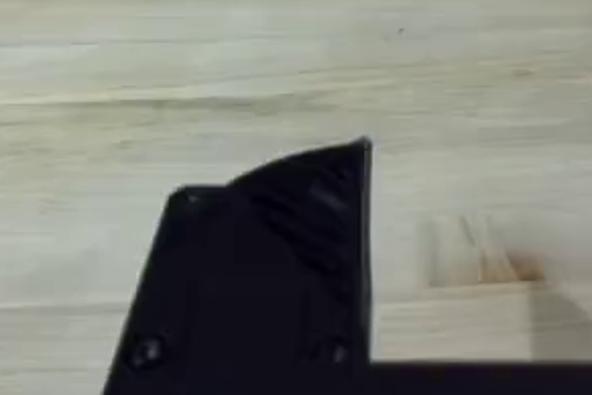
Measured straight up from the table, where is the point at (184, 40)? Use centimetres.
0.0 centimeters
